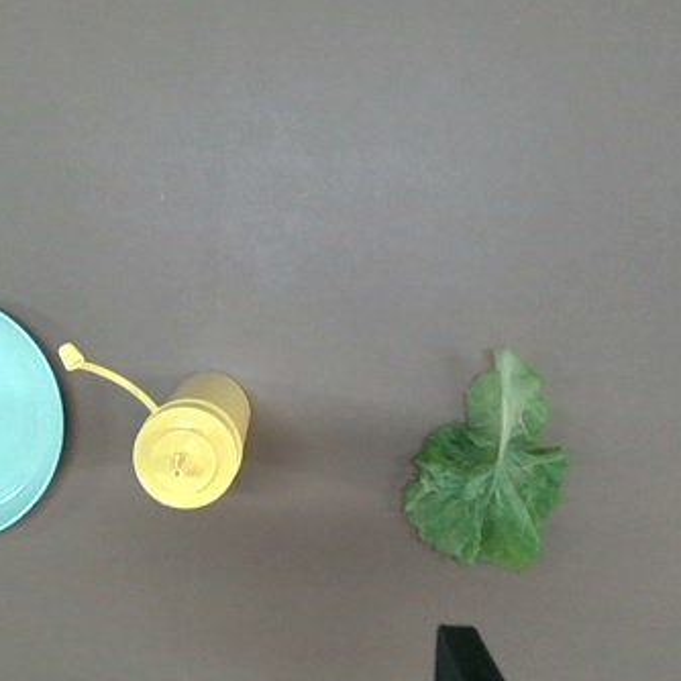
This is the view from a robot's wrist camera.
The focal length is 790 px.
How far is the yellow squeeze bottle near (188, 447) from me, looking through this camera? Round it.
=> About 45 centimeters
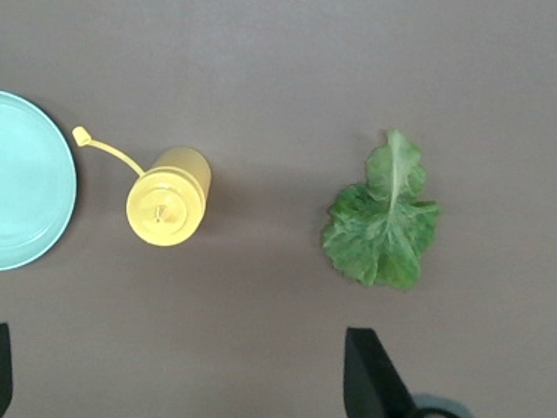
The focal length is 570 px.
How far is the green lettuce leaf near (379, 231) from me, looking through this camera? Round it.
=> About 60 centimeters
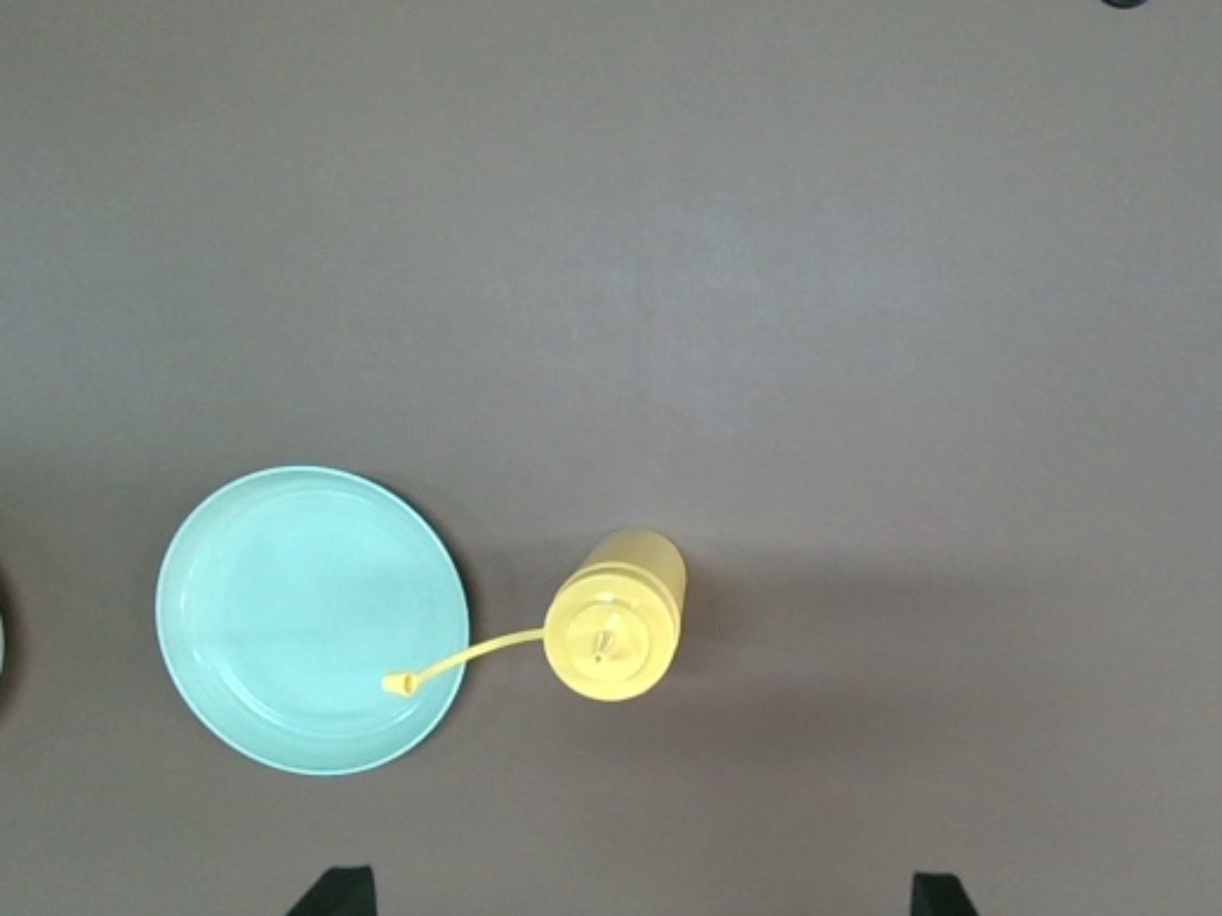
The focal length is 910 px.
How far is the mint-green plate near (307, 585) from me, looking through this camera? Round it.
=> About 58 centimeters
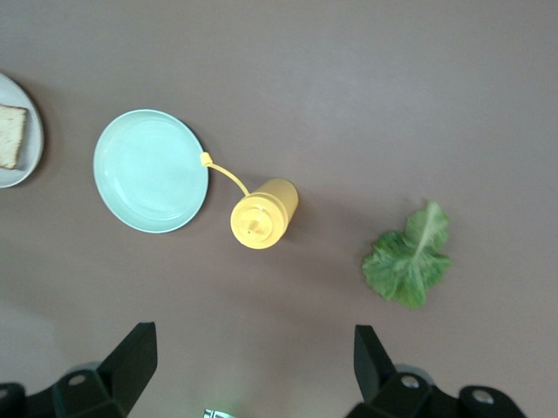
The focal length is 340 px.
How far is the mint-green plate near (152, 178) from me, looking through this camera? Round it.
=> About 56 centimeters
